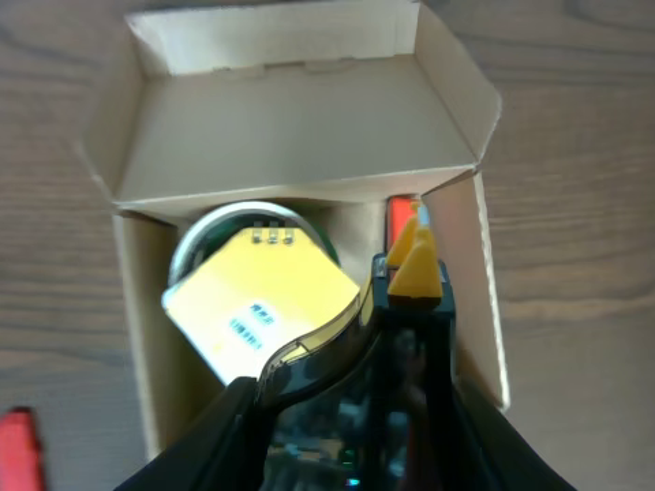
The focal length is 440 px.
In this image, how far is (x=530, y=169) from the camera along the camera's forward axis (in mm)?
347

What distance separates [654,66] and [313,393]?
43.2cm

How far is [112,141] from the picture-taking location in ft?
0.813

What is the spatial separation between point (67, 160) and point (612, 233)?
1.380ft

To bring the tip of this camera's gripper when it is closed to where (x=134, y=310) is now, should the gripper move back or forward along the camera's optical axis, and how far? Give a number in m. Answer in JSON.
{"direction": "forward", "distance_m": 0.123}

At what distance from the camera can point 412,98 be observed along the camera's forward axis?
11.50 inches

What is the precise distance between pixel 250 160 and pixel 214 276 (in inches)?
2.65

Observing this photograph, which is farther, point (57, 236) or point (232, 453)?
point (57, 236)

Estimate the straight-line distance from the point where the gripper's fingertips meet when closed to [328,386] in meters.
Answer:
0.018

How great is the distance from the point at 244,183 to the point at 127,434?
210 millimetres

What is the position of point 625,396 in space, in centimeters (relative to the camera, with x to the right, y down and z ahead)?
(24.5, 12.4, 35.1)

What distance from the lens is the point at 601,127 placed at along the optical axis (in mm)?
354

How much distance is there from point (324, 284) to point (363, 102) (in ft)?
0.421

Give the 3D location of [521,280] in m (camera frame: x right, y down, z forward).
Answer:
(0.154, 0.028, 0.345)

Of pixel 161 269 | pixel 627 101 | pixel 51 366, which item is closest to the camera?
pixel 161 269

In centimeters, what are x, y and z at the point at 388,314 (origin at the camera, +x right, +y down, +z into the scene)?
(1.0, 1.2, 7.5)

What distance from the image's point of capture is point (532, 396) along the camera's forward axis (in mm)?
344

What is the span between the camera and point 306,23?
0.324 m

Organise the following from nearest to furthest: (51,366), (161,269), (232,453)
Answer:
(232,453)
(161,269)
(51,366)

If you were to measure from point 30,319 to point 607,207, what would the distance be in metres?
0.445

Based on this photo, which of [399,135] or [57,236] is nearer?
[399,135]

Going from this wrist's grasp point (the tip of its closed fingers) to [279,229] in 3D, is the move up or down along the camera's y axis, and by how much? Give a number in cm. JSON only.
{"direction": "up", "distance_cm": 4.2}

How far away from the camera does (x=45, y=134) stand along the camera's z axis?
315 mm

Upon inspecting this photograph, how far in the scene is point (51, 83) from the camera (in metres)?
0.316

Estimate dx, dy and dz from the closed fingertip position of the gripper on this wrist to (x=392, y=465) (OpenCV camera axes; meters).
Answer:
(0.009, 0.006, -0.015)

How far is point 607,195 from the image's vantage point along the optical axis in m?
0.353

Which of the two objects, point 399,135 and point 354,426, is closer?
point 354,426
